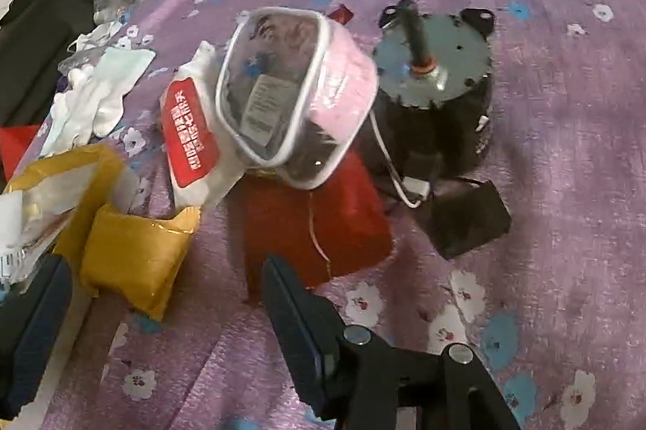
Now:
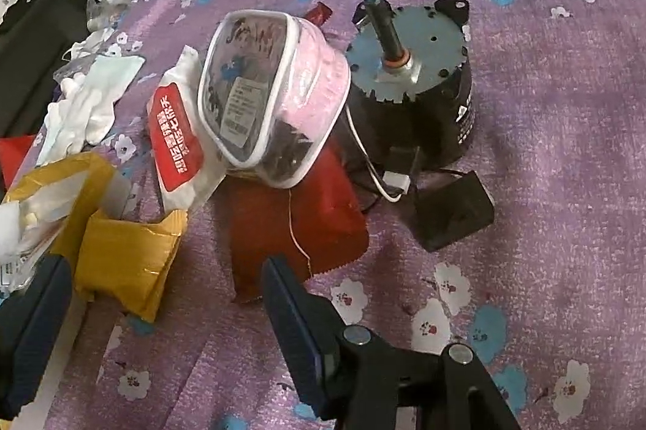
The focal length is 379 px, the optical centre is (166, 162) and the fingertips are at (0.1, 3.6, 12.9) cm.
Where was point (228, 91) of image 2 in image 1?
[250, 88]
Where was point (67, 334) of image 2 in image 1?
[68, 332]
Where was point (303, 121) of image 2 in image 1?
[331, 122]
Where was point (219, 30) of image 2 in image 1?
[240, 26]
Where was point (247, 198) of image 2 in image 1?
[265, 198]
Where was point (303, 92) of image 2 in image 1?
[332, 93]
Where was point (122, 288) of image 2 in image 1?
[129, 285]
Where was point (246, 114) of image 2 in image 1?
[269, 112]
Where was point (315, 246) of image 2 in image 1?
[336, 249]
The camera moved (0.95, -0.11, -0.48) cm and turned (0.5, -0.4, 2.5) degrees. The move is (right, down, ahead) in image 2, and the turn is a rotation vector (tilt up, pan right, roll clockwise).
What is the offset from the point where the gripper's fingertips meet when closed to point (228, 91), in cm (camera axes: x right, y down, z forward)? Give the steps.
In image 1: (250, 88)
Lens distortion: small
Without the rotation = (250, 88) rotated by (-0.5, 0.4, -2.5) degrees = (249, 88)
Parallax in x = 249 - 228 = 21 px
Pixels from centre = 249 - 166 = 83 px
Depth = (focal length × move right - pixels from centre × move ahead) / parallax = (379 × 0.95 - 83 × (-0.48)) / 21 = (360.05 - (-39.84)) / 21 = 399.89 / 21 = 19.0 cm
Right of the camera = (x - centre x) × depth / focal length = (228 - 166) × 19.0 / 379 = 3.1 cm
Down from the camera = (y - centre y) × depth / focal length = (91 - 162) × 19.0 / 379 = -3.6 cm
From the fingertips = (right, down, depth) - fingertips = (3.1, -3.6, 19.0) - (0.1, 3.6, 12.9) = (3.0, -7.2, 6.1) cm
Would closing now pinch that exact spot? no
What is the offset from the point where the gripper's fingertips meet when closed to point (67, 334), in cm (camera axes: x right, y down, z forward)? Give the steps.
In image 1: (68, 332)
Lens distortion: too large to triangulate
Depth by eye ≈ 22.7 cm
Right of the camera ≈ -6.6 cm
Down from the camera ≈ 11.5 cm
From the fingertips = (right, down, depth) - fingertips = (-6.6, 11.5, 22.7) - (0.1, 3.6, 12.9) = (-6.7, 7.9, 9.8) cm
Would closing now pinch that exact spot? no
